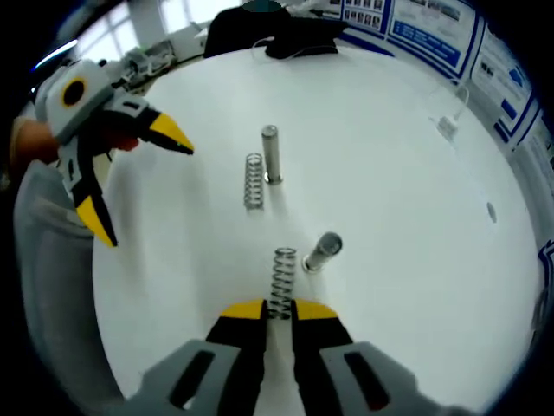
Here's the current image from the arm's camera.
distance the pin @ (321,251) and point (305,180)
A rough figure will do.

approx 4 inches

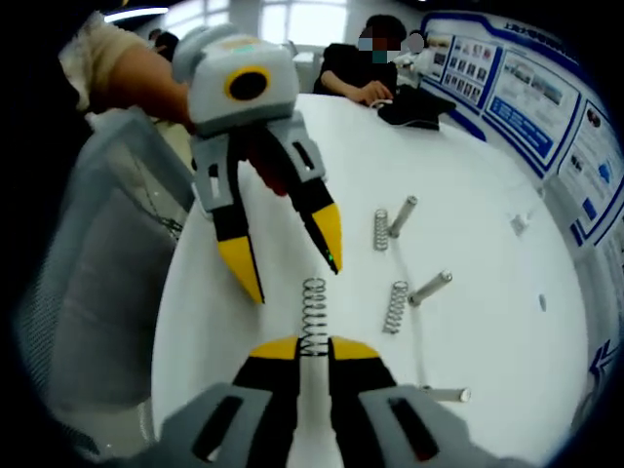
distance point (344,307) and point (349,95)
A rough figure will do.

approx 25 inches

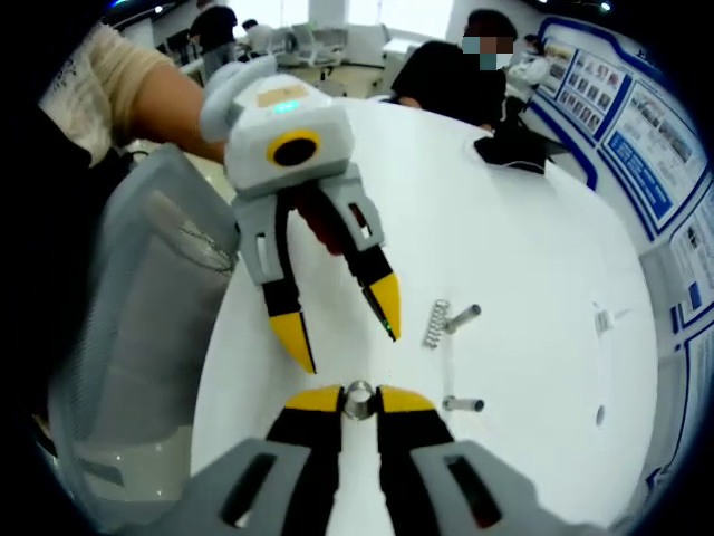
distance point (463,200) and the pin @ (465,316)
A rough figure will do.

approx 9 inches

